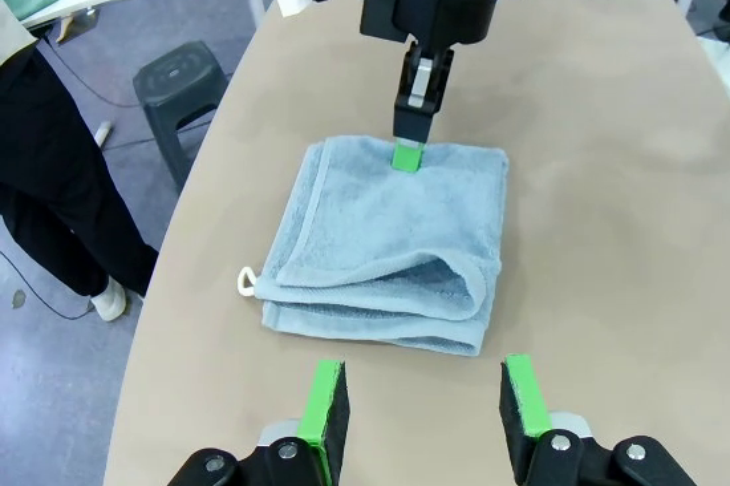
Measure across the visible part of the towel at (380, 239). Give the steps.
Real size ~ 18.3 cm
Edges: (280, 227), (500, 254)
Size in pixels = sqrt((500 - 280)**2 + (254 - 227)**2) = 222 px
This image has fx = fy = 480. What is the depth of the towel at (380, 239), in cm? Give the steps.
Depth = focal length * real size / size in pixels = 480 * 18.3 / 222 = 39.6 cm
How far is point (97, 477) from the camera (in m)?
1.07
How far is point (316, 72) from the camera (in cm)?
50.4
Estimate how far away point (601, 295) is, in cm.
36.1
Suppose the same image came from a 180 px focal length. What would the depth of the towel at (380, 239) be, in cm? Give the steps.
Depth = focal length * real size / size in pixels = 180 * 18.3 / 222 = 14.8 cm
